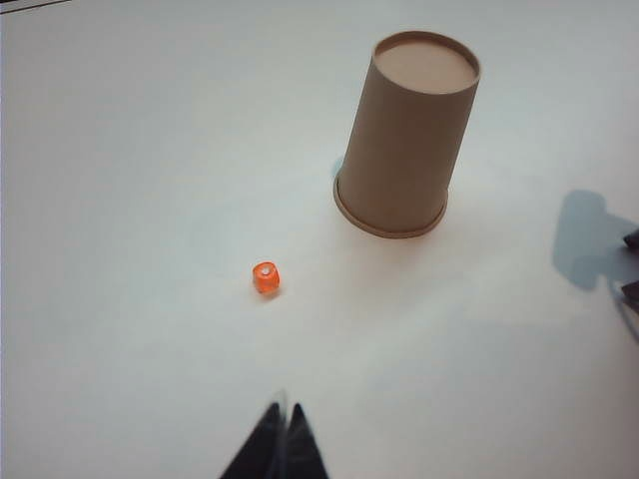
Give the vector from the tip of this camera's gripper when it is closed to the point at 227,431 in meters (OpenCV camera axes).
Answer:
(-0.035, 0.045, 0.104)

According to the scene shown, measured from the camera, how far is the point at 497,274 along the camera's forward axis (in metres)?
0.260

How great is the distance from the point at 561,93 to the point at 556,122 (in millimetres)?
41

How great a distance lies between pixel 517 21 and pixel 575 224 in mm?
254

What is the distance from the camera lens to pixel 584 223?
0.950ft

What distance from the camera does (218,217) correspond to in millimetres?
268

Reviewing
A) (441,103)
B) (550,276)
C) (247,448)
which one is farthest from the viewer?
(550,276)

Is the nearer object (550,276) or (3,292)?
(3,292)

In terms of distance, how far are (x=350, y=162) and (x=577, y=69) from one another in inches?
10.58

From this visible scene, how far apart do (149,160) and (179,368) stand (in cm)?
14.3

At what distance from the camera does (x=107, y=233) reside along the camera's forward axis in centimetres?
25.5

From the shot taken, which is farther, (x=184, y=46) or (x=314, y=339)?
(x=184, y=46)

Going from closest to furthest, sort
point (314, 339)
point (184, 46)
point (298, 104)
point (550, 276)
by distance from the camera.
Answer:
point (314, 339)
point (550, 276)
point (298, 104)
point (184, 46)

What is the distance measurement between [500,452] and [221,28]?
1.225 ft

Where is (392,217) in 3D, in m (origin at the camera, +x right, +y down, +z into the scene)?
(0.037, -0.014, 0.260)

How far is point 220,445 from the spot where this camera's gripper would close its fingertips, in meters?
0.118

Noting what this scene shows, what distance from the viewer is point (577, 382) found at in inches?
8.86

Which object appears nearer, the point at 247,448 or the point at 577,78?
the point at 247,448

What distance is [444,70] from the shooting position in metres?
0.219

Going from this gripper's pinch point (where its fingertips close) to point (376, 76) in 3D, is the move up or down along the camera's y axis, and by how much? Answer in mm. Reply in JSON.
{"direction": "up", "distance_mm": 115}

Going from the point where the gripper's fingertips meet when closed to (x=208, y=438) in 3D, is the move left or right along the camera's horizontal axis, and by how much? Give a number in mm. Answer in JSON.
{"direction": "left", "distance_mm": 42}

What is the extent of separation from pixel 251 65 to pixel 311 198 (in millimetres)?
147

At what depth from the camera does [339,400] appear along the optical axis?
211 millimetres

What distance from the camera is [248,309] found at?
0.768 feet

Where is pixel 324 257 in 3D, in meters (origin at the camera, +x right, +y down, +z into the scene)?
(-0.002, 0.010, 0.258)

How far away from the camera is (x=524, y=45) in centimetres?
41.4

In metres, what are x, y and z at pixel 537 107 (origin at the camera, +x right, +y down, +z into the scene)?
(0.165, -0.106, 0.360)
